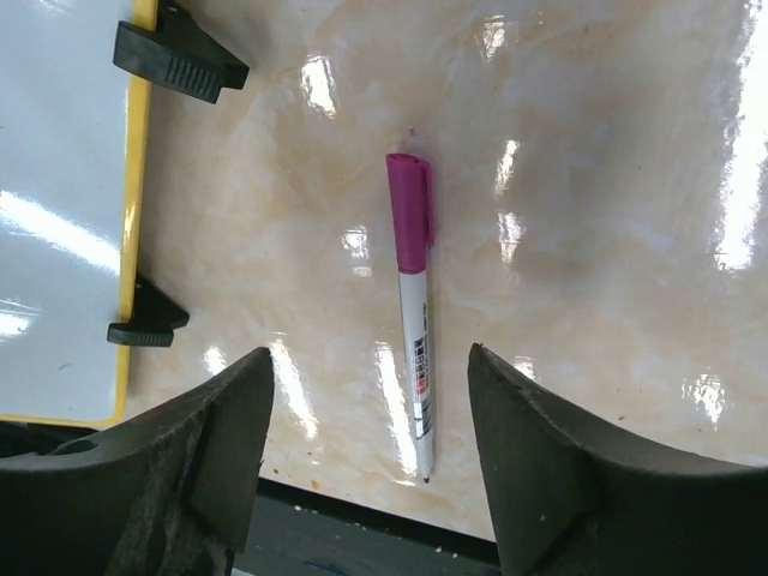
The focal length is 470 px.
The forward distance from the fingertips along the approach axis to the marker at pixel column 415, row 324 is 32 mm.
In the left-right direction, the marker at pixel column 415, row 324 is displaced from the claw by 17 mm to the right.
